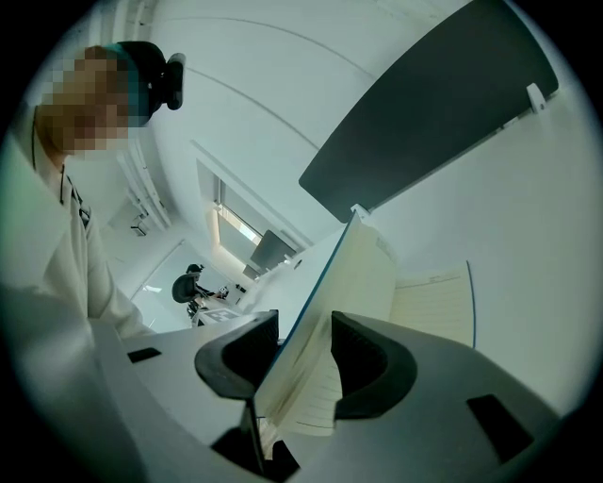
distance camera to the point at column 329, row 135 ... 0.425 meters
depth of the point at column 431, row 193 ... 0.257 meters
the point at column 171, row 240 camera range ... 2.247 meters
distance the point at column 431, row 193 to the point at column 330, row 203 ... 0.311 meters
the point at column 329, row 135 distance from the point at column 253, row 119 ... 0.349 meters
